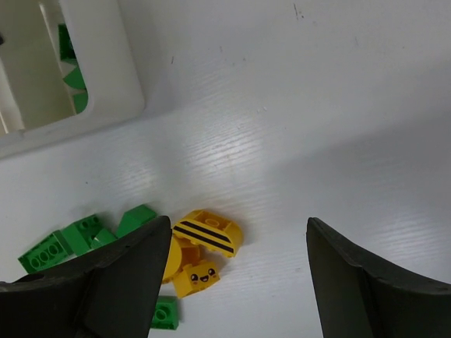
- Were the green brick at (79, 234) moved across to the gripper's other side, would it appear right of the gripper in the image?
- Yes
- Scanning the image column by column from right to left, which do you reach first, the green brick at (79, 234) or the dark green lego at (165, 319)?
- The dark green lego
- If y coordinates were measured upward from the bottom edge of the photo, which of the dark green lego at (165, 319) or the green brick at (79, 234) would have the larger y?
- The green brick
